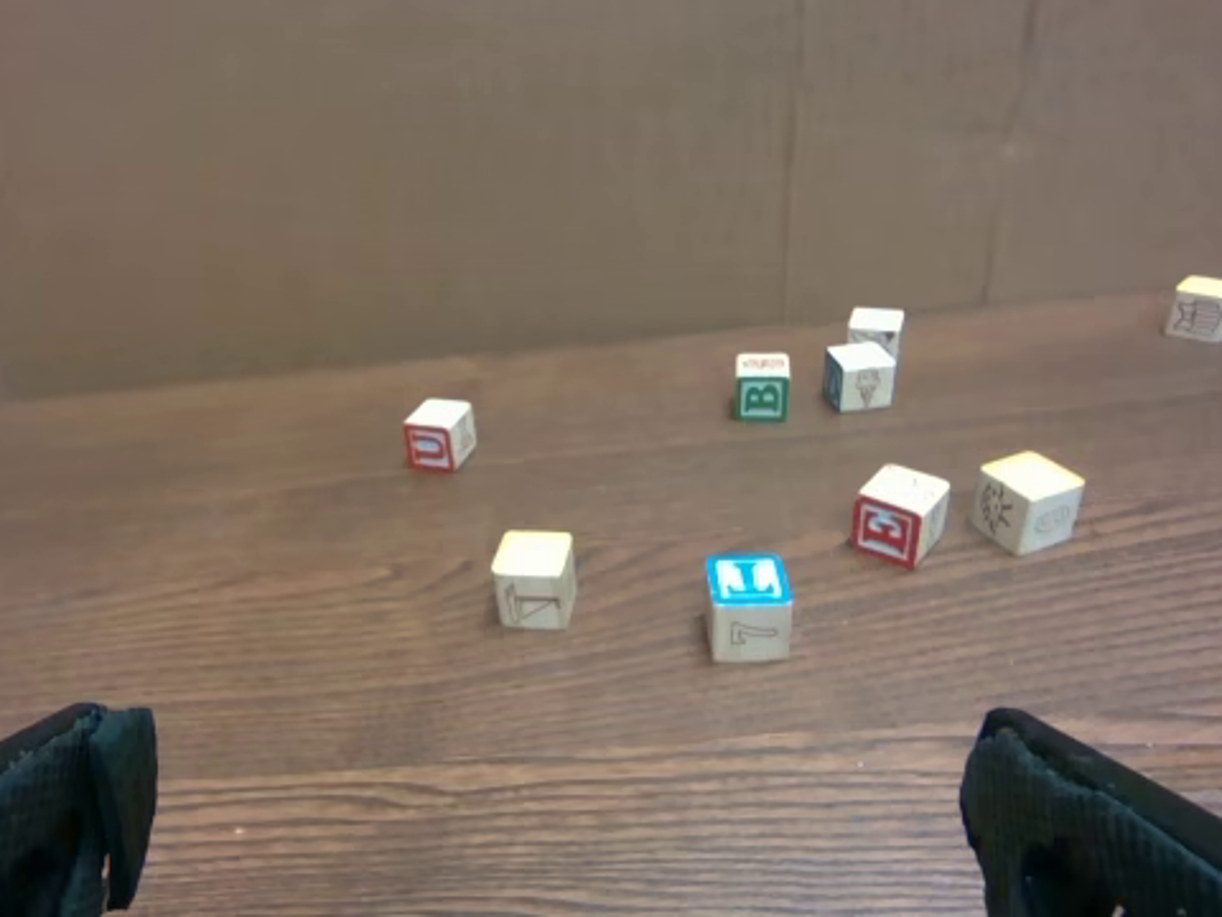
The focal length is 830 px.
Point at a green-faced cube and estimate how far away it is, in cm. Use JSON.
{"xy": [759, 368], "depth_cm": 47.7}
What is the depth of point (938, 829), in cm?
25.6
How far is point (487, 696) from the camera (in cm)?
32.3
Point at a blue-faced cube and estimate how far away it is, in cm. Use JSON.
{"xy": [754, 597], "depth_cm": 31.1}
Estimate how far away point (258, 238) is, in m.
0.597
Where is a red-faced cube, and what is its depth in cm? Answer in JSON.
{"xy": [899, 510], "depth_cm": 35.2}
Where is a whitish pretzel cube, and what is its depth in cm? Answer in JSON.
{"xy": [1029, 492], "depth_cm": 35.0}
